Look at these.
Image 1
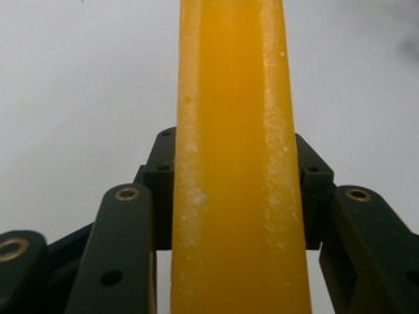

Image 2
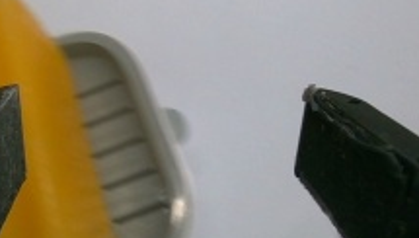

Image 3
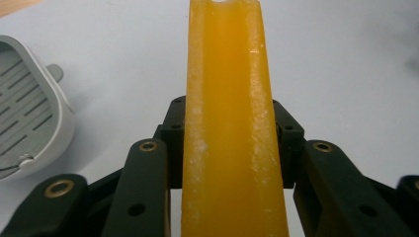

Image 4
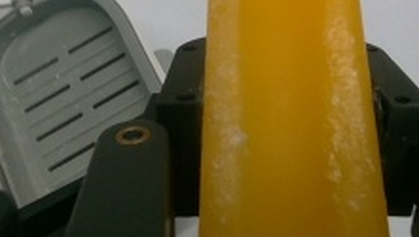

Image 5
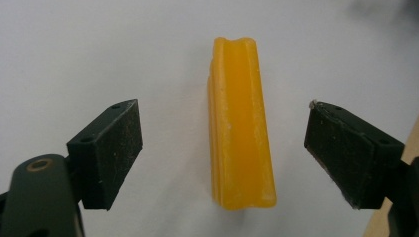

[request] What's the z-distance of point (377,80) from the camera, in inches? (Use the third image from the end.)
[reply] Approx. 11.2 inches.
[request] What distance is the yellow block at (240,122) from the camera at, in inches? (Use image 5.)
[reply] Approx. 5.1 inches.
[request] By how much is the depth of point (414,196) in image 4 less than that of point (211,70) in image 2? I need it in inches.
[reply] 8.2 inches.
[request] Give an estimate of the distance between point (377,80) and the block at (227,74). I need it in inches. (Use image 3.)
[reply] Approx. 11.7 inches.
